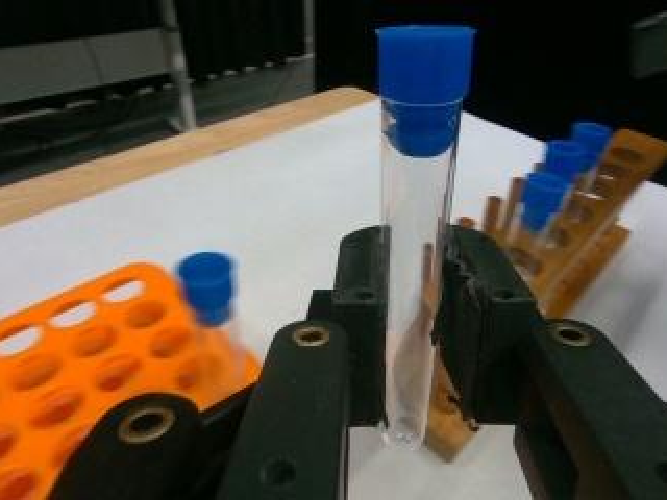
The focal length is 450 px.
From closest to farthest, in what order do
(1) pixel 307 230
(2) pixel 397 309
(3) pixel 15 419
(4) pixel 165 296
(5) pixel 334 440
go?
(5) pixel 334 440 → (2) pixel 397 309 → (3) pixel 15 419 → (4) pixel 165 296 → (1) pixel 307 230

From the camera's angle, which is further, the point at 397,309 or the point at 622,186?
the point at 622,186

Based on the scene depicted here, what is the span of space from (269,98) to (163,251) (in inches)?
78.66

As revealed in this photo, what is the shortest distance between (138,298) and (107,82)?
1.66 m

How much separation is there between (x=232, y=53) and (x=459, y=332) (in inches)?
98.69

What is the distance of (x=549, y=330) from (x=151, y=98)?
7.605 ft

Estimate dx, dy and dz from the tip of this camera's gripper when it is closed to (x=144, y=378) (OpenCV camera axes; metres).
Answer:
(-0.093, 0.043, 0.073)

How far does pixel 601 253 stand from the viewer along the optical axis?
0.31 m

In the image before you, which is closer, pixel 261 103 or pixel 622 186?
pixel 622 186

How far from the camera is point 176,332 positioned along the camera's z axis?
0.673 feet

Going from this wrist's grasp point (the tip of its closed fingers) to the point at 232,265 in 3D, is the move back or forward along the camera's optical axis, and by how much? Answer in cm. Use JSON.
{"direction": "forward", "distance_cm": 2.5}

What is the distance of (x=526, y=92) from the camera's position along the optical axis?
3.147 ft

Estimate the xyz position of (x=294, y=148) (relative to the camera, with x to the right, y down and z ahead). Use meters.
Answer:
(-0.037, -0.099, 0.448)

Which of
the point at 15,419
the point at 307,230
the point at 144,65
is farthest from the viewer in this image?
the point at 144,65

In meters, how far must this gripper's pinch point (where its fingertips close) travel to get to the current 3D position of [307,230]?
0.24

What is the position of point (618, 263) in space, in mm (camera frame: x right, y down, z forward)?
(213, 10, 320)

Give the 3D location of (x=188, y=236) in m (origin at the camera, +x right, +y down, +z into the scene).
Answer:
(-0.103, -0.010, 0.336)

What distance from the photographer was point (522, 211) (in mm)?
174

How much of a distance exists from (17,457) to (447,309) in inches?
6.21

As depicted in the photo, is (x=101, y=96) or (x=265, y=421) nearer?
(x=265, y=421)

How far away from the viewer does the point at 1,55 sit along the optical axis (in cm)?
138.8

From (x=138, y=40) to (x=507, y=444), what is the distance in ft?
5.84

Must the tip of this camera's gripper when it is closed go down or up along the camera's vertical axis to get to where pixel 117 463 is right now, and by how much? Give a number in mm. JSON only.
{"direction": "down", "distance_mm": 17}

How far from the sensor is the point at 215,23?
2.18 meters

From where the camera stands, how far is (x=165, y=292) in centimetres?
22.2

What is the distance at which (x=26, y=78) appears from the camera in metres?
1.46

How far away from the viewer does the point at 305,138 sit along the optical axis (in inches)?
18.32
